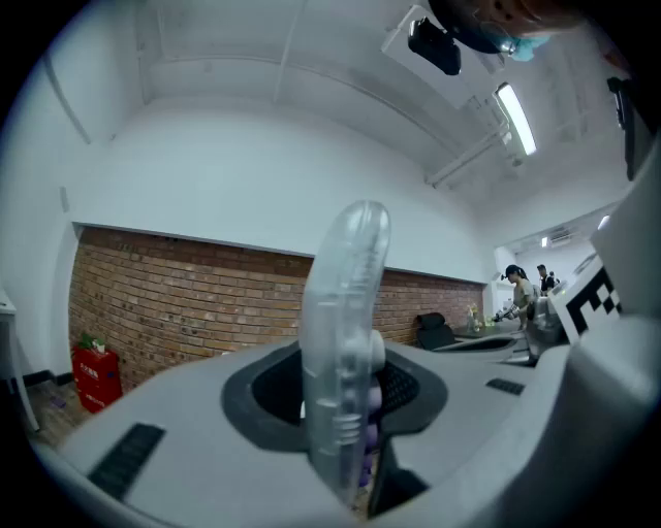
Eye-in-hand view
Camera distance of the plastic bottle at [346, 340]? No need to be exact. 0.08 m
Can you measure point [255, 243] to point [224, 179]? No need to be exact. 0.52 m
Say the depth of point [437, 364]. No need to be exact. 0.06 m
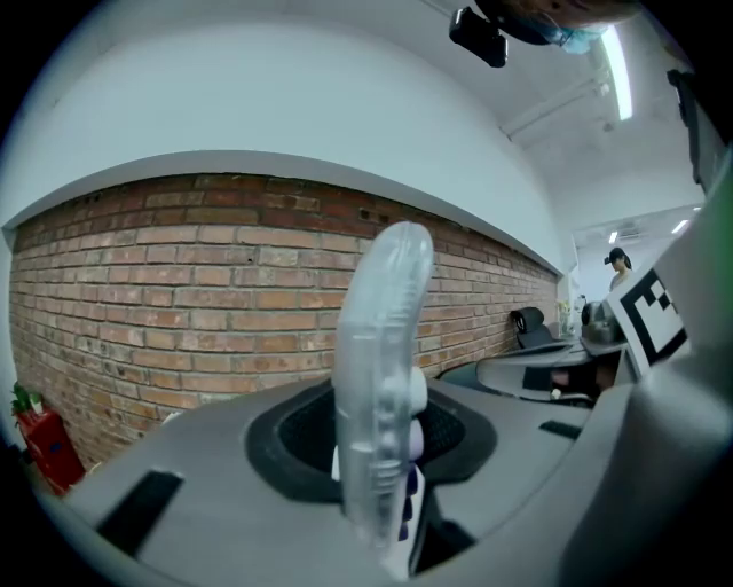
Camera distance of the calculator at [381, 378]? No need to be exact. 0.08 m
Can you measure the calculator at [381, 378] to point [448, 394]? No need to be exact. 0.03 m
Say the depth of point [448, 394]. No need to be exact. 0.07 m
